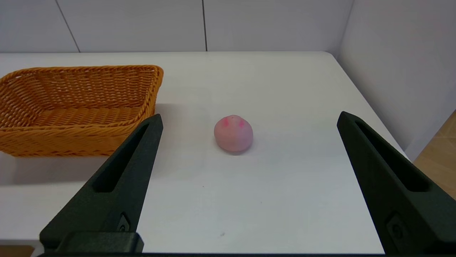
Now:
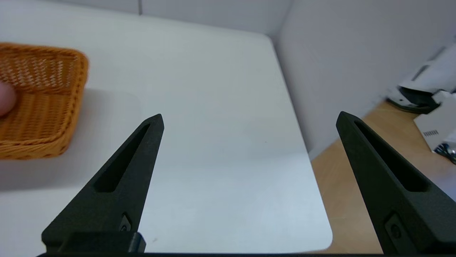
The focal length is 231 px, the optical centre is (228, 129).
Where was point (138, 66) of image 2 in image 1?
[204, 86]
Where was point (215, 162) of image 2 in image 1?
[288, 159]
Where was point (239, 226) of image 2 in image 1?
[329, 226]
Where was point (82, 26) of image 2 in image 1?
[160, 64]
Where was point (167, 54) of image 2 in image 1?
[230, 75]
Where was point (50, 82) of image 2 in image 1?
[133, 96]
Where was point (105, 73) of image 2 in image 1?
[177, 92]
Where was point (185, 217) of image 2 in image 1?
[258, 213]
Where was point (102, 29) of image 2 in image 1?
[175, 64]
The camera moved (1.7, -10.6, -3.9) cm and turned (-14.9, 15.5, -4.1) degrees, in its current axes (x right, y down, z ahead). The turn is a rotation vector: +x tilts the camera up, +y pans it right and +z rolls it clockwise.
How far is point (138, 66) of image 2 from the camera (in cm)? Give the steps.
Match in image 1: (204, 86)
Lens distortion: small
Without the rotation = (204, 86) rotated by (14.9, -15.5, 4.1) degrees = (138, 9)
Parallax in y = 9 − 66 = -57 px
Pixels from centre = 9 − 129 = -120 px
Depth = (focal length × move down − pixels from centre × move ahead) ÷ parallax = (231 × (-10.6) − (-120) × (-3.9)) ÷ (-57) = (-2448.6 − 468) ÷ (-57) = -2916.6 ÷ (-57) = 51.2 cm
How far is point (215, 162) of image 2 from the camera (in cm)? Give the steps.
Match in image 1: (288, 159)
Lens distortion: small
Without the rotation = (288, 159) rotated by (14.9, -15.5, 4.1) degrees = (224, 100)
Parallax in y = 100 − 162 = -62 px
Pixels from centre = 100 − 129 = -29 px
Depth = (focal length × move down − pixels from centre × move ahead) ÷ parallax = (231 × (-10.6) − (-29) × (-3.9)) ÷ (-62) = (-2448.6 − 113.1) ÷ (-62) = -2561.7 ÷ (-62) = 41.3 cm
